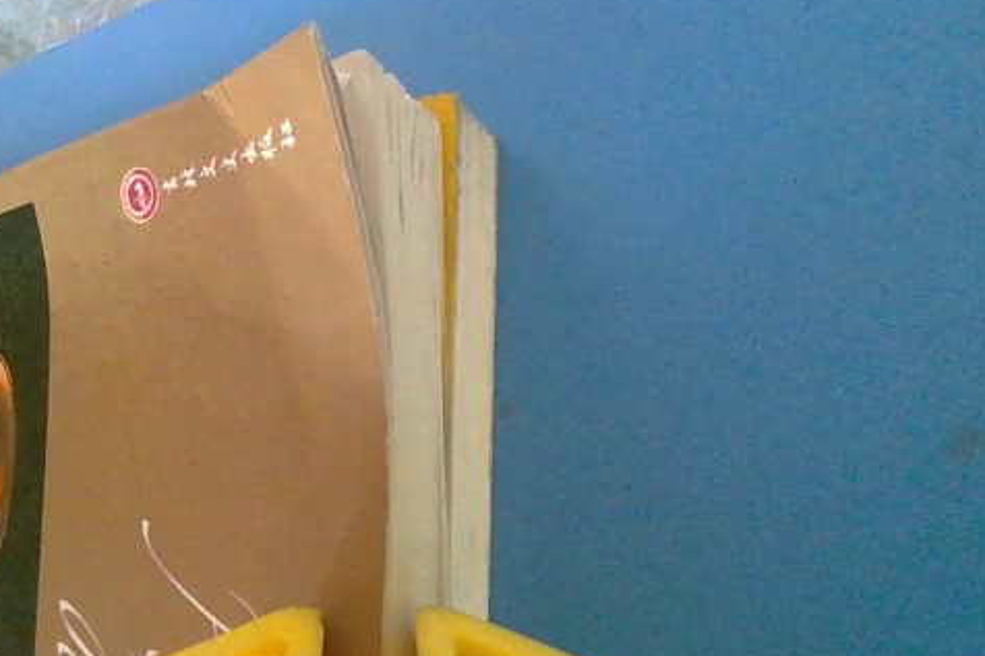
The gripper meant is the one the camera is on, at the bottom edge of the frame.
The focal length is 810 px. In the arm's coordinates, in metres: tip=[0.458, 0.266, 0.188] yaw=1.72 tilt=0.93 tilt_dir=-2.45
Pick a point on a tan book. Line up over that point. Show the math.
Tan book: pixel (181, 474)
Going straight down, the gripper lands at: (377, 647)
Error right in the image ≈ -0.023 m
Error up in the image ≈ 0.021 m
Image right, in the arm's axes = (cos(yaw), sin(yaw)) = (cos(1.72), sin(1.72)) = (-0.149, 0.989)
Image up, in the arm's axes = (-sin(yaw), cos(yaw)) = (-0.989, -0.149)
Move = error right × image right + error up × image up = -0.023 × (-0.149, 0.989) + 0.021 × (-0.989, -0.149) = (-0.017, -0.026) m
Target = tip + move = (0.458, 0.266) + (-0.017, -0.026) = (0.441, 0.240) m
Distance to move = √((-0.017)² + (-0.026)²) = 0.031 m
Lined up before moving (within 0.02 m)? 0.031 ≥ 0.02, so no
